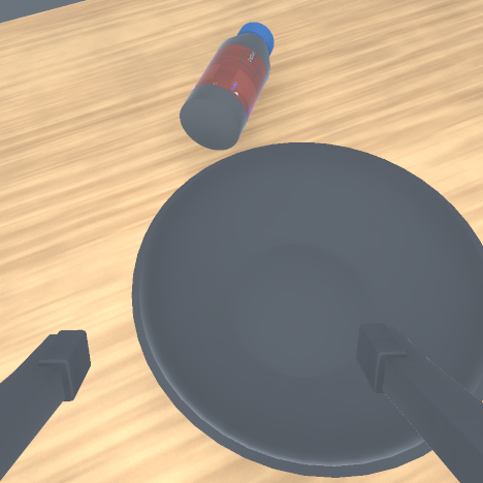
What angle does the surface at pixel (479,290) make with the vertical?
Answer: 14°.
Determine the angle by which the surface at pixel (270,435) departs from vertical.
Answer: 42°.
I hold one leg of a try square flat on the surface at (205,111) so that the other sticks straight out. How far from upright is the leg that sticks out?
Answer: 90°.
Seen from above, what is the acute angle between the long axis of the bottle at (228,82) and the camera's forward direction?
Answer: 22°.
